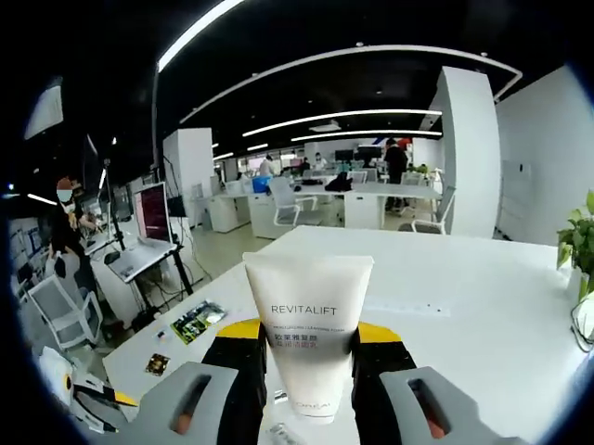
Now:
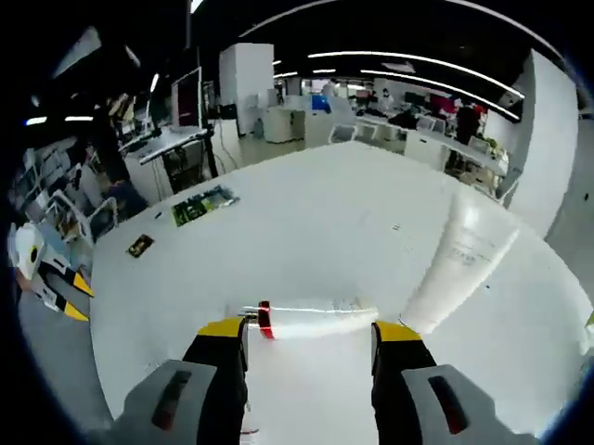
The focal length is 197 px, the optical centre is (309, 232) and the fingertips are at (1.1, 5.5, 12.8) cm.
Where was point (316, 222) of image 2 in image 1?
[297, 318]
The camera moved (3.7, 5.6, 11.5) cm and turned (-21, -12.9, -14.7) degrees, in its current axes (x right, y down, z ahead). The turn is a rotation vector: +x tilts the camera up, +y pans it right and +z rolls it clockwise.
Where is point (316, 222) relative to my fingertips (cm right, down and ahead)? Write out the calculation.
In image 1: (297, 318)
Lens distortion: too large to triangulate
Estimated depth ~ 36.7 cm
Right of the camera = (x - centre x) * depth / focal length = (316 - 309) * 36.7 / 197 = 1.3 cm
Down from the camera = (y - centre y) * depth / focal length = (222 - 232) * 36.7 / 197 = -1.9 cm
Offset = (right, down, depth) - fingertips = (1.3, -1.9, 36.7) - (1.1, 5.5, 12.8) = (0.2, -7.4, 23.9) cm
Between the fingers? no
